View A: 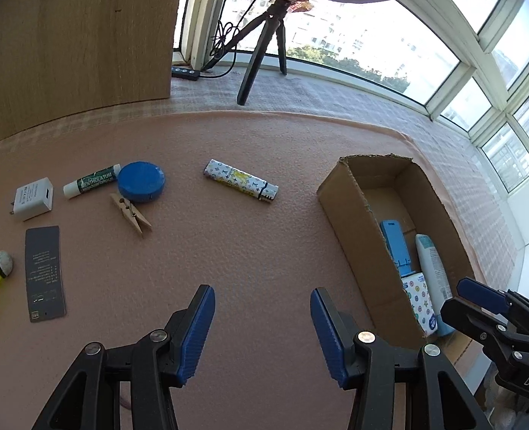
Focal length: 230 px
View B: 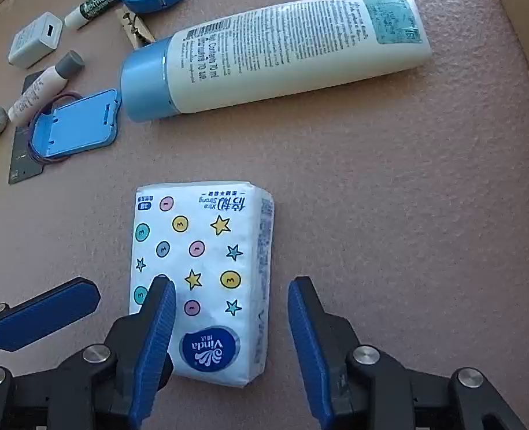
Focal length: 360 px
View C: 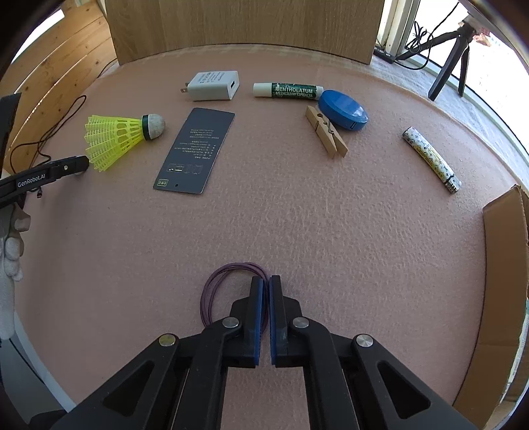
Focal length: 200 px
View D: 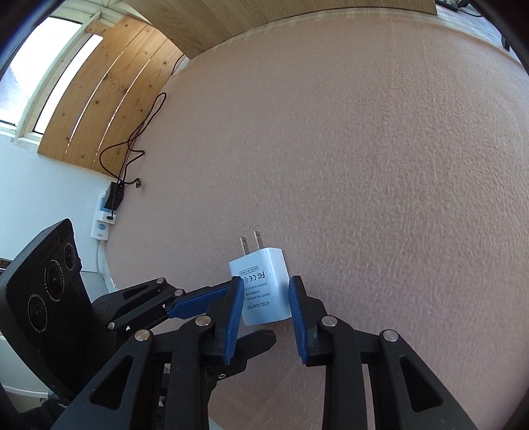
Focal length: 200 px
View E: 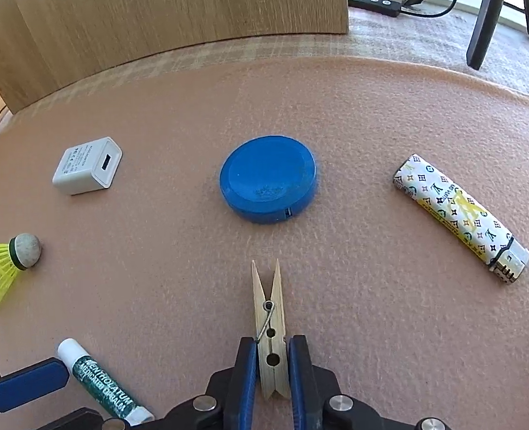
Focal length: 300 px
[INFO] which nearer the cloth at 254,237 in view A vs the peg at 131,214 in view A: The peg
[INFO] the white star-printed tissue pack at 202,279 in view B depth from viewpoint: 13.0 cm
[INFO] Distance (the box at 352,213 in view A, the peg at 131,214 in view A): 21.6 cm
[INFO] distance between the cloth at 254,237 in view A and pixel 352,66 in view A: 60.4 cm
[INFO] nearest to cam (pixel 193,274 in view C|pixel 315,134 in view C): Pixel 193,274 in view C
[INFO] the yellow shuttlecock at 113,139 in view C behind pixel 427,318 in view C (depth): 2.6 cm
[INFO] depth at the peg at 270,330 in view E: 11.9 cm
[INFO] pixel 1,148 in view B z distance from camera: 24.6 cm
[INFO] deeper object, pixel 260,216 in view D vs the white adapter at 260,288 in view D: Pixel 260,216 in view D
